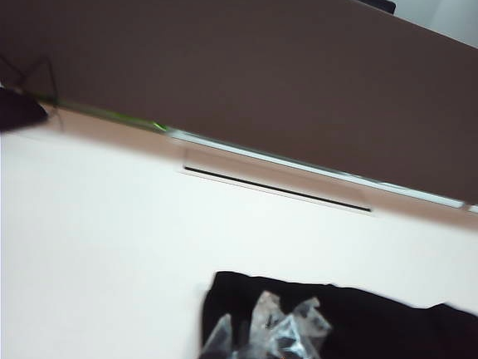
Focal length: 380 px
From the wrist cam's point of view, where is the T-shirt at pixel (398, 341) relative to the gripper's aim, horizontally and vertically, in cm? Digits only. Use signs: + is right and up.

[14.5, -27.2]

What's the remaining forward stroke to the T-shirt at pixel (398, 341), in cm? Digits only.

21.6

